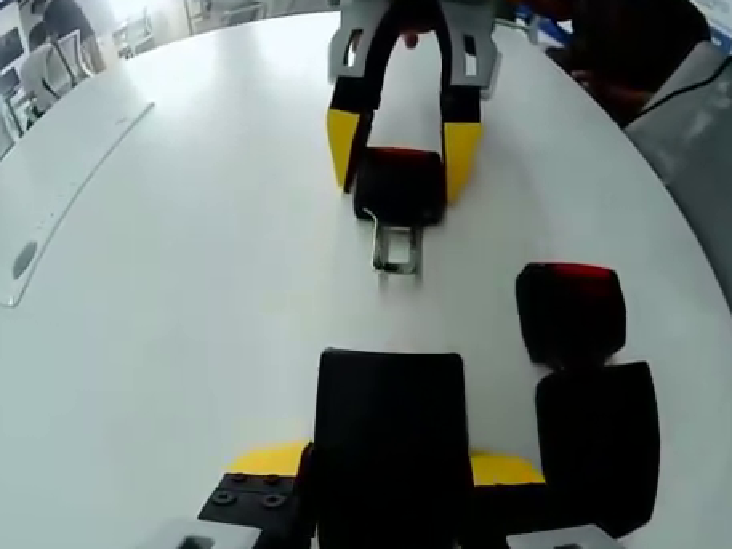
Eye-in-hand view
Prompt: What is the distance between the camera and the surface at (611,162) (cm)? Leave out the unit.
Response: 24.0

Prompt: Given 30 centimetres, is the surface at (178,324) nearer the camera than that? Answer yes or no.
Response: Yes

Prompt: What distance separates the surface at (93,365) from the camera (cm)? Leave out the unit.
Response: 14.1

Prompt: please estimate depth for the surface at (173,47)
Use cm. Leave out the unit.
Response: 53.5

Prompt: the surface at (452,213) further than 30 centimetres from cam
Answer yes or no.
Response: No

